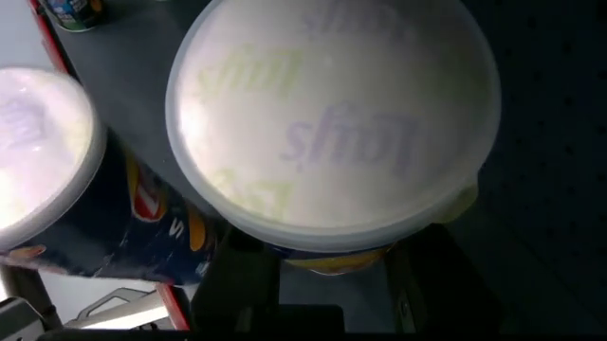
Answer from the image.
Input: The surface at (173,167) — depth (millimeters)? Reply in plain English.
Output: Its depth is about 324 mm.
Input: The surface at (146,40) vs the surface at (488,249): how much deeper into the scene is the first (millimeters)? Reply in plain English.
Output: Around 113 mm deeper.
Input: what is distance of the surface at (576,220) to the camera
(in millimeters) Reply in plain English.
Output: The camera is 232 mm from the surface at (576,220).
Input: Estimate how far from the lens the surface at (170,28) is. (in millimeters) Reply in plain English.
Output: It's 409 mm away.
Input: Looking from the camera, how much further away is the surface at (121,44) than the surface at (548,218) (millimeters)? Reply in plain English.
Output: Approximately 145 mm.
